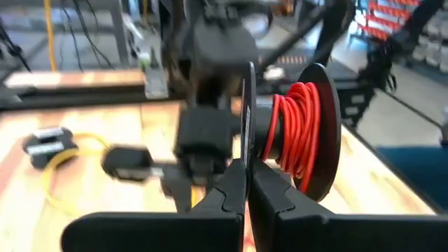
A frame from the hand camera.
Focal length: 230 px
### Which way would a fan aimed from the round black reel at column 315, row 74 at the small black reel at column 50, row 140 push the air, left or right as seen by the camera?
Left

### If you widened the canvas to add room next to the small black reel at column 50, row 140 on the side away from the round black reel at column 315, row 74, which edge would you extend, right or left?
Left

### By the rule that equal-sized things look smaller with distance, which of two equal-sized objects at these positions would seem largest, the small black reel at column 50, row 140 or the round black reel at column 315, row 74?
The round black reel

